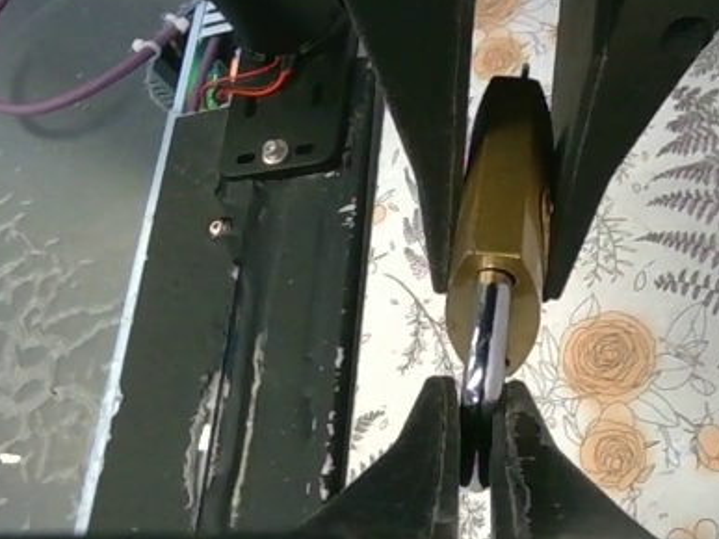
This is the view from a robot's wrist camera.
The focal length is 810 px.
What distance is the spot at x=368, y=504 from the camera at in metres? Leave out the unit.
0.087

What distance is the spot at x=340, y=272 from the camera at in metres? Leave out the unit.
0.395

What distance is the spot at x=699, y=341 from the camera at in metres? Leave out the unit.
0.307

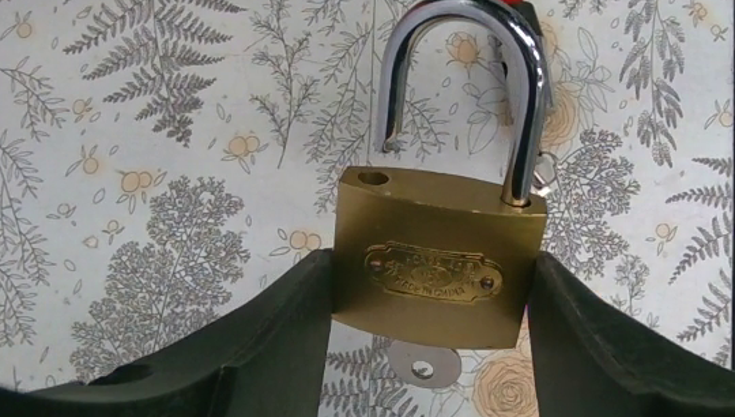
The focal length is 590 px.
What distance is the spot at x=449, y=289 from the camera at in metres? Leave out the unit.
0.134

What distance is the spot at x=305, y=171 from the camera at in metres? Leave out the unit.
0.320

What distance is the spot at x=686, y=353 from the camera at in metres? Leave out the unit.
0.081

